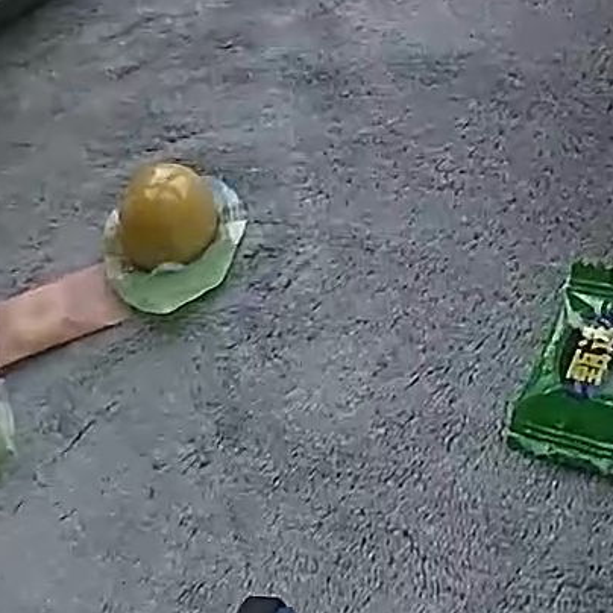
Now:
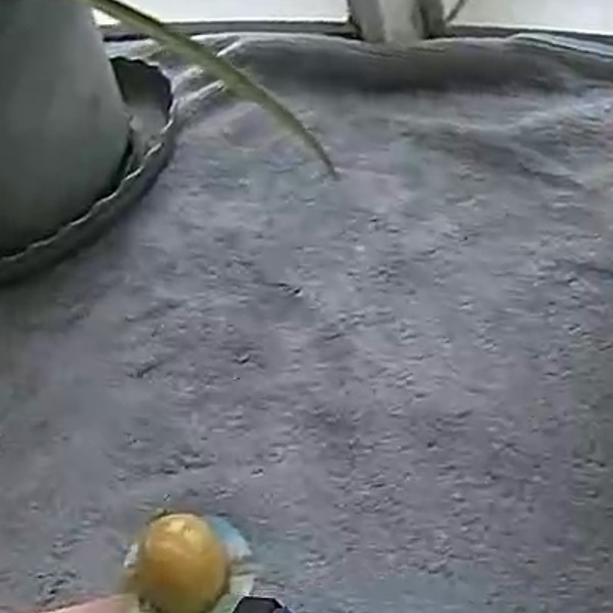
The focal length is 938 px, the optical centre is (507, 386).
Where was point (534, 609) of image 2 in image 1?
[555, 210]
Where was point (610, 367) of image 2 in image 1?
[612, 7]
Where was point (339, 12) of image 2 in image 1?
out of view
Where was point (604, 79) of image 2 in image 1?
out of view
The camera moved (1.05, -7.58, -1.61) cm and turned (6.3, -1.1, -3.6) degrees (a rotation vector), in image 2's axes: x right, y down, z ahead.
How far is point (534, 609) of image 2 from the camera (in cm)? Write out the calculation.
Match in image 1: (555, 210)
Lens distortion: small
Corrected for the turn = (555, 210) rotated by (-6.3, 1.1, 3.6) degrees = (580, 319)
Disparity in y = 319 − 609 = -290 px
Pixels from centre = 319 − 386 = -67 px
Depth = (focal length × move down − pixels from centre × move ahead) ÷ disparity = (938 × (-7.58) − (-67) × (-1.61)) ÷ (-290) = (-7110.04 − 107.87) ÷ (-290) = -7217.91 ÷ (-290) = 24.9 cm
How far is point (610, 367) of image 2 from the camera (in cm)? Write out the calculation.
Match in image 1: (612, 7)
Lens distortion: too large to triangulate
Depth by eye ≈ 28.8 cm
